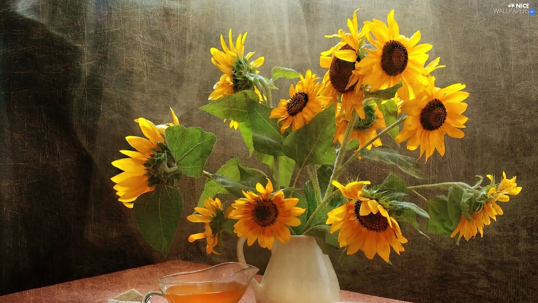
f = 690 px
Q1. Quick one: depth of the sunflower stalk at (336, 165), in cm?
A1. 128.1 centimeters from the camera.

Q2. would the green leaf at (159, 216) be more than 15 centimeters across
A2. no

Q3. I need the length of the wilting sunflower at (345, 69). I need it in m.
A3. It's about 0.185 meters long.

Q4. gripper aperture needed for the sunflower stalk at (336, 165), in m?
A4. About 0.014 meters.

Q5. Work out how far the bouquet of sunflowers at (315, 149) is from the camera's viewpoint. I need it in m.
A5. Estimated at 1.236 meters.

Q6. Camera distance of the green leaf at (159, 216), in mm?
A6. Somewhere near 1170 millimeters.

